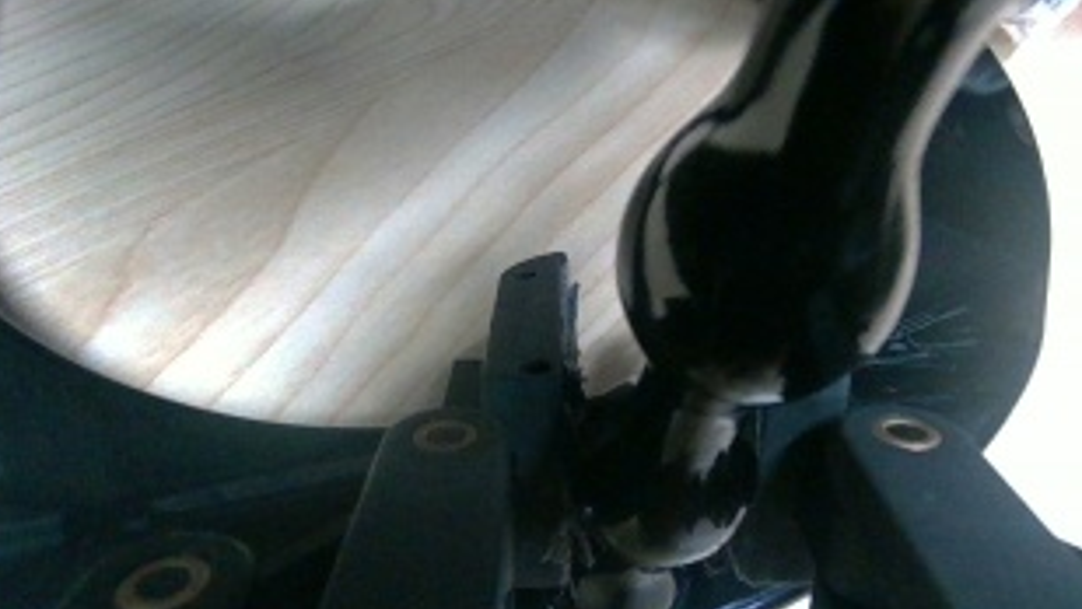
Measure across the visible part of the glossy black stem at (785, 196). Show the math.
Real size ≈ 2.3 cm
Opposite edges: (676, 138), (914, 265)
Size in pixels = sqrt((914 - 676)^2 + (265 - 138)^2) = 270 px
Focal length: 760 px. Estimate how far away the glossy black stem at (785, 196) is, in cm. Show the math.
Depth = focal length * real size / size in pixels = 760 * 2.3 / 270 = 6.5 cm
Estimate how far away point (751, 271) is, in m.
0.07
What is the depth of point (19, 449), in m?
0.10
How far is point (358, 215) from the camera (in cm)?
14.6
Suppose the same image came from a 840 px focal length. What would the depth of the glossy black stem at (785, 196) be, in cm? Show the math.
Depth = focal length * real size / size in pixels = 840 * 2.3 / 270 = 7.2 cm
